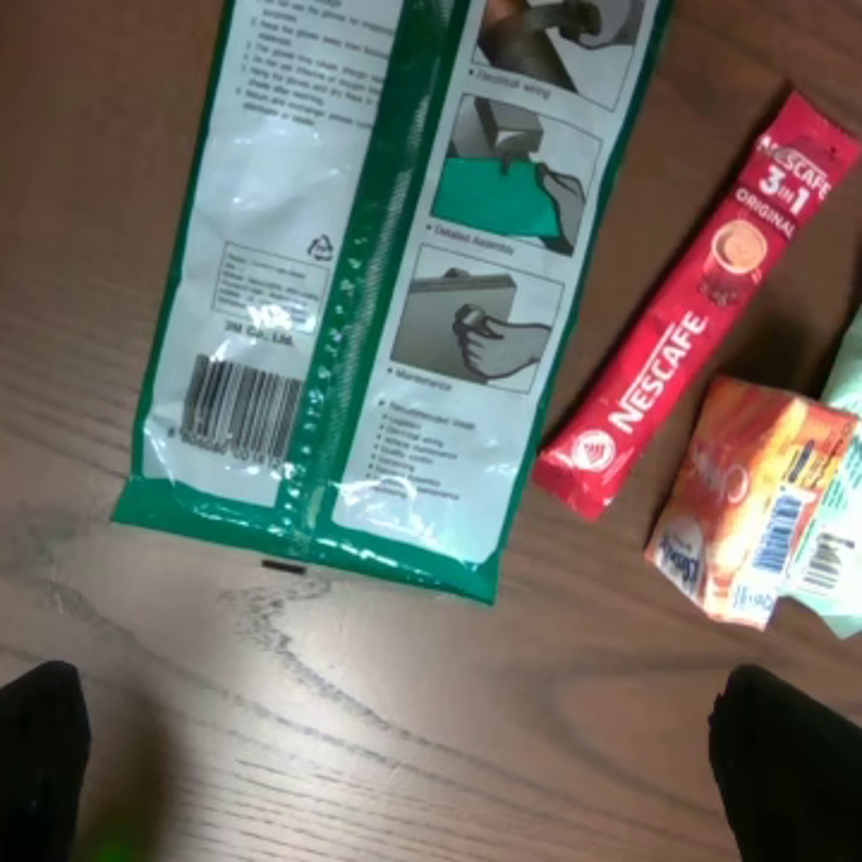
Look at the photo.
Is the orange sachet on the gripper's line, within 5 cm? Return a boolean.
false

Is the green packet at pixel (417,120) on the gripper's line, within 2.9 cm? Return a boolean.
false

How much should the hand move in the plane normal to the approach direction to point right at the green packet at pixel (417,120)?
0.8 cm right and 5.3 cm up

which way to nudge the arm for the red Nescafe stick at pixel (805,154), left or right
right

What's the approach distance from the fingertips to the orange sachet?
roughly 13.9 cm

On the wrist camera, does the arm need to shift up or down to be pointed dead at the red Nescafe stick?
up

